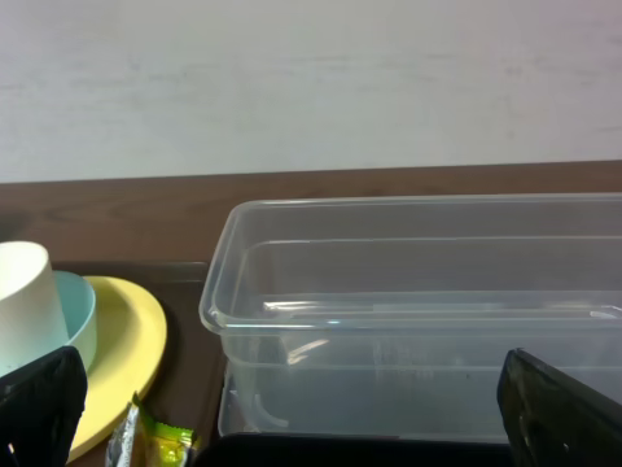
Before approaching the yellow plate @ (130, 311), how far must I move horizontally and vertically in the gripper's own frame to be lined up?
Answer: left: 13.1 cm, then down: 13.4 cm
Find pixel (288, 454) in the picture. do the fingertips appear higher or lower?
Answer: higher
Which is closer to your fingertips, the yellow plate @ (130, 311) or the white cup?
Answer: the white cup
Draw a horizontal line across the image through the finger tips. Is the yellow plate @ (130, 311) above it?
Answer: yes
